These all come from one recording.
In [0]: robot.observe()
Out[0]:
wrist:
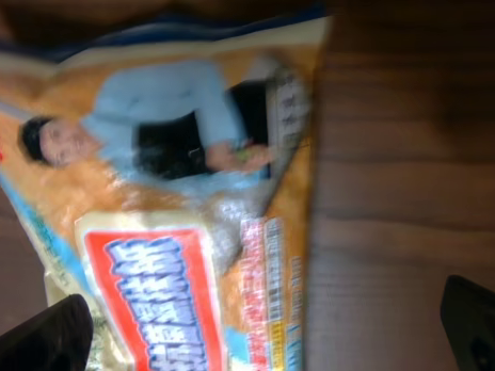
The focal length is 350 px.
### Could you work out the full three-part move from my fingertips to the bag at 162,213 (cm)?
3.1 cm left, 1.6 cm up and 3.0 cm forward

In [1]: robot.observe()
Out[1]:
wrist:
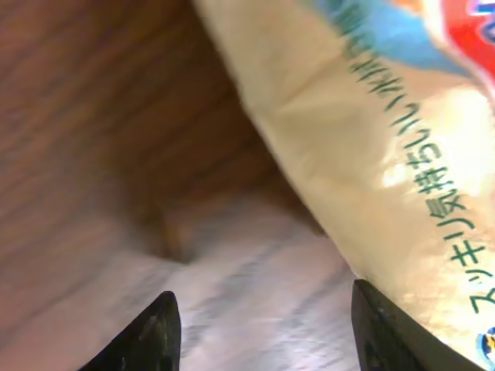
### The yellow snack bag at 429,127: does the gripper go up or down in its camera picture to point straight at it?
up

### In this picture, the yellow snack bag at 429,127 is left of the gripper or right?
right

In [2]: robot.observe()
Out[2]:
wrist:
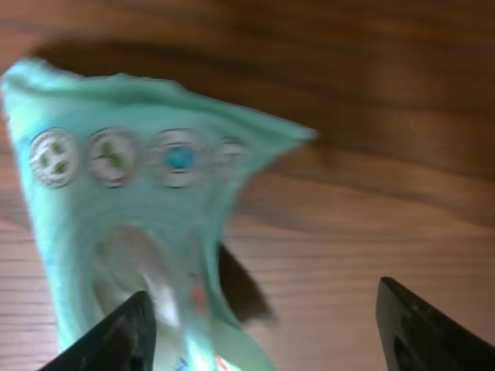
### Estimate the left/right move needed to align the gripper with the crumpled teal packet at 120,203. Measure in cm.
4.1 cm left

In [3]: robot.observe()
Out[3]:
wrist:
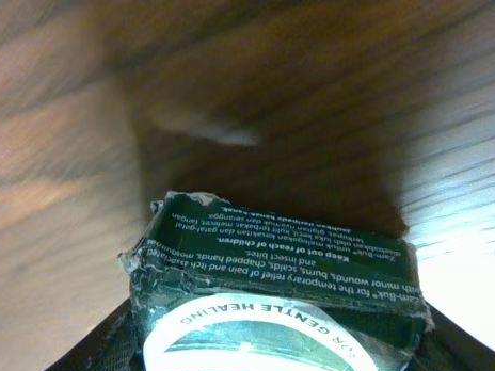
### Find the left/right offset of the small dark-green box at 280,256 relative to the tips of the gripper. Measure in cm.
0.5 cm right

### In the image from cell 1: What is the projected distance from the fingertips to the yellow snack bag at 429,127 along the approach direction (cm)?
~0.5 cm

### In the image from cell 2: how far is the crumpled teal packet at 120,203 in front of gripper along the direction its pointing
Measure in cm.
~2.1 cm

